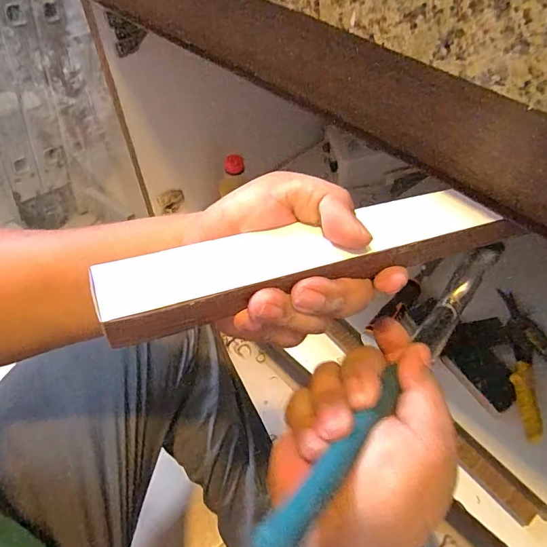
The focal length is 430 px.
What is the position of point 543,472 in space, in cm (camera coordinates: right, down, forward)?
(32.2, 23.7, 51.0)

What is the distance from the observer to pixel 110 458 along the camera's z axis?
15.79 inches

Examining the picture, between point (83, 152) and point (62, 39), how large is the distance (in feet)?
0.559

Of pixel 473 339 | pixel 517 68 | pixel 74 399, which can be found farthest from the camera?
pixel 473 339

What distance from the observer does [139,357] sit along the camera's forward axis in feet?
1.481

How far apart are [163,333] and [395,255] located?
0.418 ft

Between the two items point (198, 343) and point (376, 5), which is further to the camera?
point (198, 343)

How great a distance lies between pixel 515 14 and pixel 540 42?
15mm

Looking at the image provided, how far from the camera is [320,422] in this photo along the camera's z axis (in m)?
0.205

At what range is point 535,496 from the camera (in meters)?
0.498

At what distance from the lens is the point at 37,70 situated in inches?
21.49

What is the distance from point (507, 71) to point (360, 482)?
192 mm

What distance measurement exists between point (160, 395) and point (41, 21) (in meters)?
0.470

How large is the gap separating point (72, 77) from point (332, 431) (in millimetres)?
574

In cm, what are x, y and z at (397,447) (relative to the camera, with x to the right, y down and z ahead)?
(5.7, 8.0, 19.6)

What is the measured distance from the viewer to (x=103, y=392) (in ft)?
1.390

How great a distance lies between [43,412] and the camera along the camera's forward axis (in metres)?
0.407

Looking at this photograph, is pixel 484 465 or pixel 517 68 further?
pixel 484 465

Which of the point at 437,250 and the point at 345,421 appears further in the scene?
the point at 437,250

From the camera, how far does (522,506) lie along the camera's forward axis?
505 millimetres

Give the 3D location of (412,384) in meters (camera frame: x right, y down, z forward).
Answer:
(0.073, 0.058, 0.225)

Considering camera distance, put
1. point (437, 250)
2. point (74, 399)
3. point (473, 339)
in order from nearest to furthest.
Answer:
point (437, 250) → point (74, 399) → point (473, 339)

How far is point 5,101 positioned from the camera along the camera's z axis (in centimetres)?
80.4
